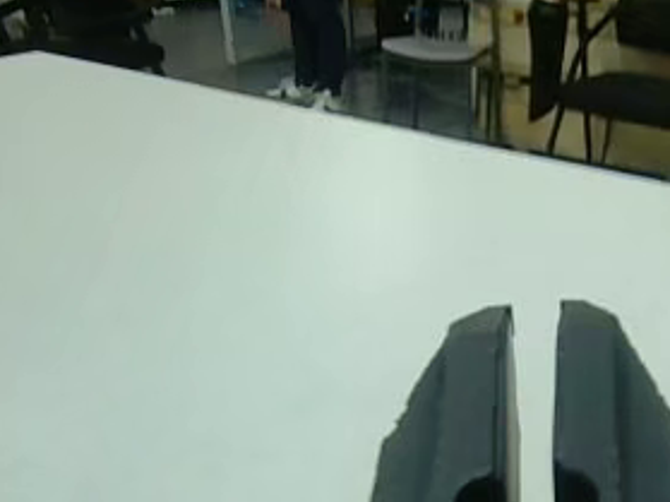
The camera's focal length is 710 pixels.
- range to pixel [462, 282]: 42.9 cm.
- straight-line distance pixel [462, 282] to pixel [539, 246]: 7.6 cm.
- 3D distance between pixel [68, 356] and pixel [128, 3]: 243.4 cm.
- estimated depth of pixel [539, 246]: 47.0 cm.
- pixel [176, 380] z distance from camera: 35.4 cm.
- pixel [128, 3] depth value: 262.0 cm.
